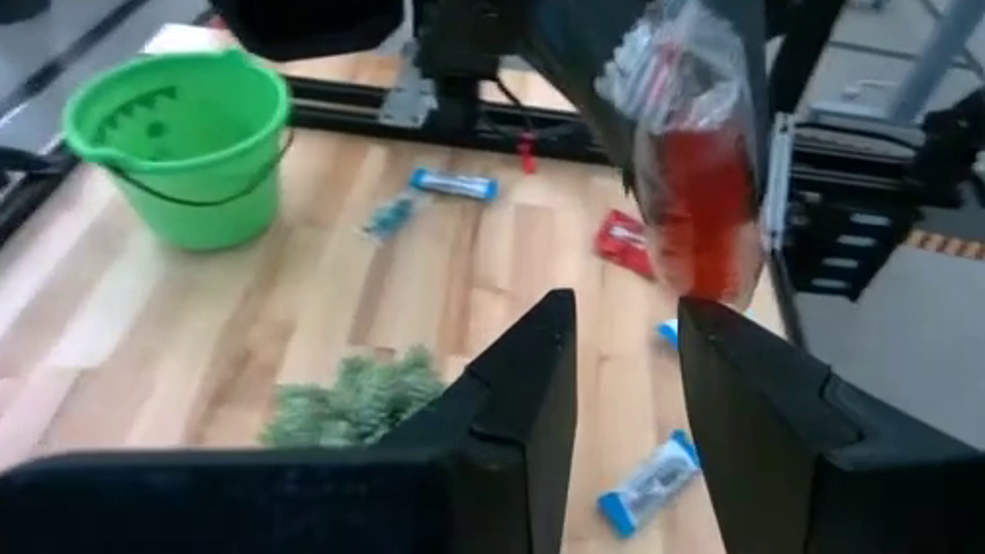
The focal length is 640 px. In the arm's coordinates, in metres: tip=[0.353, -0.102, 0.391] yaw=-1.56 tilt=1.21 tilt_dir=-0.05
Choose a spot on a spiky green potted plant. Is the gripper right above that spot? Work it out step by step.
Spiky green potted plant: at (343, 415)
Going straight down, the gripper lands at: (632, 318)
Offset right in the image ≈ -0.099 m
Offset up in the image ≈ 0.125 m (as if seen from straight overhead; perspective puts the point's pixel below the landing spot)
Image right, in the arm's axes = (cos(yaw), sin(yaw)) = (cos(-1.56), sin(-1.56)) = (0.011, -1.000)
Image up, in the arm's axes = (-sin(yaw), cos(yaw)) = (1.000, 0.011)
Move = offset right × image right + offset up × image up = -0.099 × (0.011, -1.000) + 0.125 × (1.000, 0.011) = (0.124, 0.100) m
New position = tip + move = (0.353, -0.102) + (0.124, 0.100) = (0.477, -0.002) m
Length of the move = √(0.124² + 0.100²) = 0.159 m
Lined up (within 0.02 m)? 0.159 ≥ 0.02, so no
